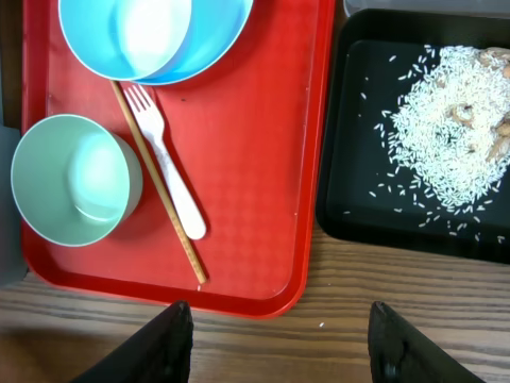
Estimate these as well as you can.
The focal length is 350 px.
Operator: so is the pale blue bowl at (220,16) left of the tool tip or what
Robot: yes
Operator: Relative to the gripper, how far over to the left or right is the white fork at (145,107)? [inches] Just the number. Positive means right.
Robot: -5
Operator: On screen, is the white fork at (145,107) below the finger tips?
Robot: no
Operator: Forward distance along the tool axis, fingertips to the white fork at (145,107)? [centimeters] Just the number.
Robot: 26
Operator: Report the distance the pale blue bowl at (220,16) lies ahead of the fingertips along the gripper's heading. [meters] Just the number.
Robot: 0.28
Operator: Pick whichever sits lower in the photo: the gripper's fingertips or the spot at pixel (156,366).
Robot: the spot at pixel (156,366)
